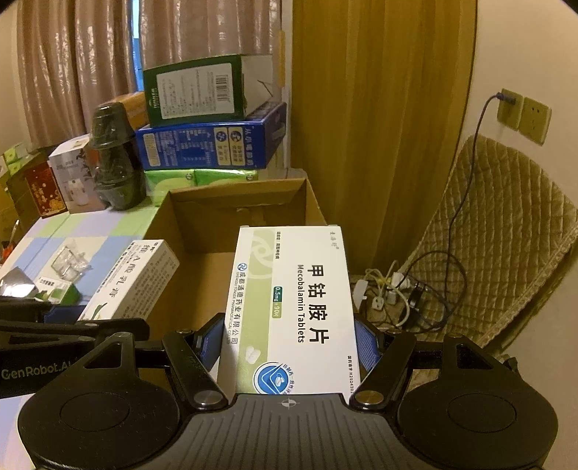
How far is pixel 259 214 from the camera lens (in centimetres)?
42.7

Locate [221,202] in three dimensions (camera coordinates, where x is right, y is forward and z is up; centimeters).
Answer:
(-10.1, 40.7, 4.9)

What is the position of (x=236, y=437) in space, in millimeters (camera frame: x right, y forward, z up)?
(-10, 43, -39)

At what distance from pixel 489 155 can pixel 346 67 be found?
399 millimetres

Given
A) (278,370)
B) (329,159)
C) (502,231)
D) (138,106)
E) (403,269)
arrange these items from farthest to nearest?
(403,269), (329,159), (138,106), (502,231), (278,370)

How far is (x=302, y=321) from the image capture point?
0.422ft

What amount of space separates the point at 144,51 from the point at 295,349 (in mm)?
1669

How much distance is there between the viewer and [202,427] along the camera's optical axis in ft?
0.15

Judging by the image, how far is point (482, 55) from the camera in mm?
491

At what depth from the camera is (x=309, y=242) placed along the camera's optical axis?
16.5 cm

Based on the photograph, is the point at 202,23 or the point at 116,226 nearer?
the point at 116,226

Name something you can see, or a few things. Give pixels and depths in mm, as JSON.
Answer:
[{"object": "ointment box", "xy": [131, 281], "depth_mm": 157}, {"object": "broad Mecobalamin tablet box", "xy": [291, 310], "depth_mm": 133}, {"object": "cardboard box", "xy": [238, 204], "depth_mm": 411}]

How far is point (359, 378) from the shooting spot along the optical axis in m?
0.11

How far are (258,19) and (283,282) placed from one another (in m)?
1.49

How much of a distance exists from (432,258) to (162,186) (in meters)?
0.73

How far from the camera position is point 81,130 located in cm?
127.0

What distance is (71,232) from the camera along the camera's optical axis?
524 millimetres

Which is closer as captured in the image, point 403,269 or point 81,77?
point 403,269
